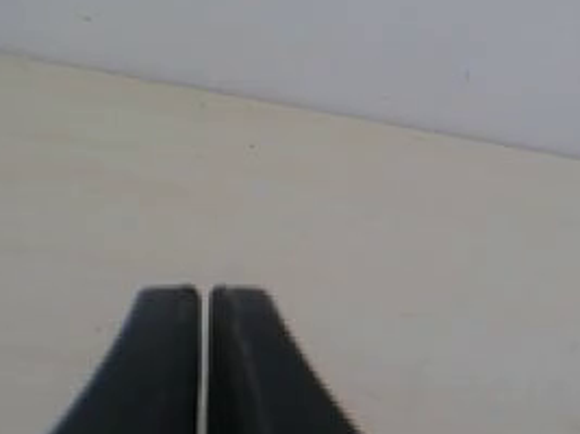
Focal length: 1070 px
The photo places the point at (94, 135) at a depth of 614 millimeters.
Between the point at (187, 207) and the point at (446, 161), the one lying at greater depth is the point at (446, 161).
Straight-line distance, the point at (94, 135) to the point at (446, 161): 227 millimeters.
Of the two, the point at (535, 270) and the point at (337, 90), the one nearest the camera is the point at (535, 270).
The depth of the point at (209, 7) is 657 millimeters.
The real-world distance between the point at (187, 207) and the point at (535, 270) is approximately 193 millimeters.
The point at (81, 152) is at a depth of 594 millimeters.
